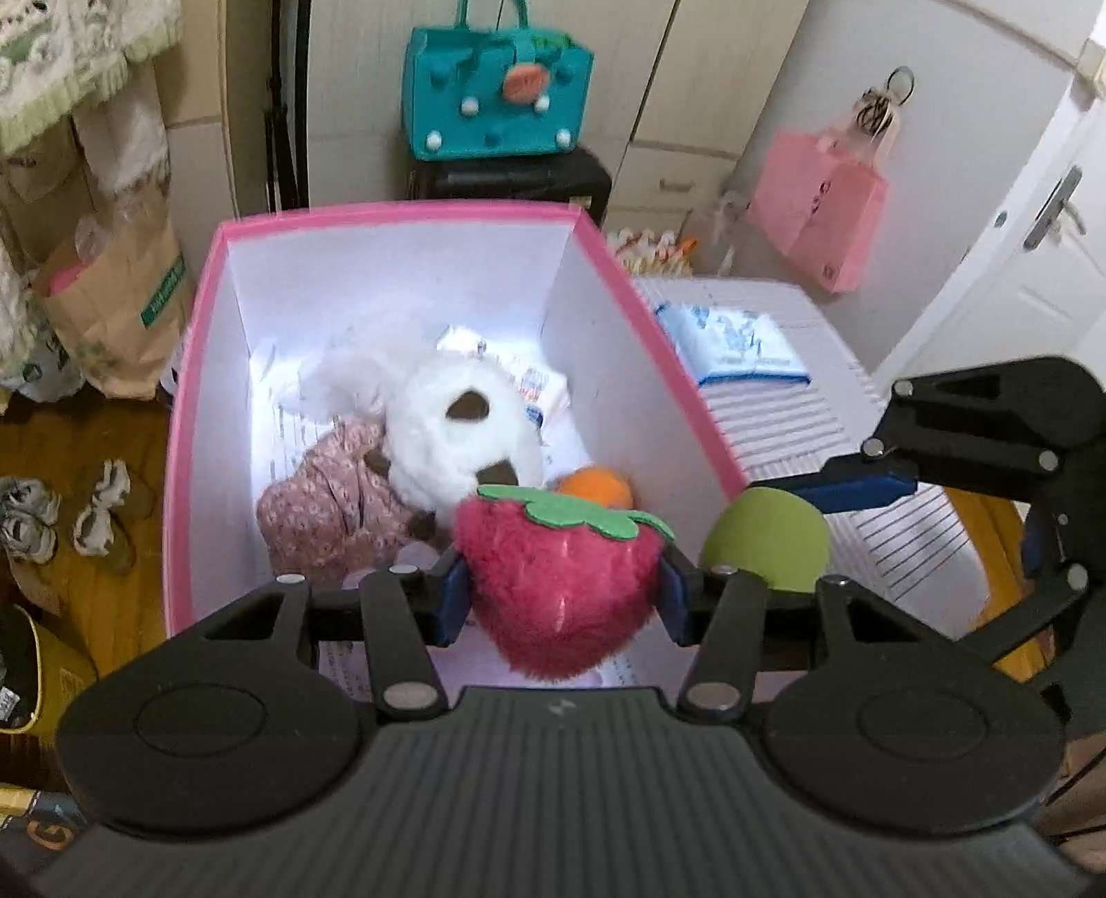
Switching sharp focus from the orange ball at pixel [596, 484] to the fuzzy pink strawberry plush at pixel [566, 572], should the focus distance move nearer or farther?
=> nearer
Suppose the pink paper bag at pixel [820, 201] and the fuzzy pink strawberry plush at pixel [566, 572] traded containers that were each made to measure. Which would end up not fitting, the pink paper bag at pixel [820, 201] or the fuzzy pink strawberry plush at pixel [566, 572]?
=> the pink paper bag
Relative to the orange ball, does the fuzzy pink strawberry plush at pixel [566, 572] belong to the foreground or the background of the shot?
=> the foreground
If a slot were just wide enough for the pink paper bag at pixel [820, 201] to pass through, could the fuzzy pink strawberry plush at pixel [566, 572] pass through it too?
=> yes
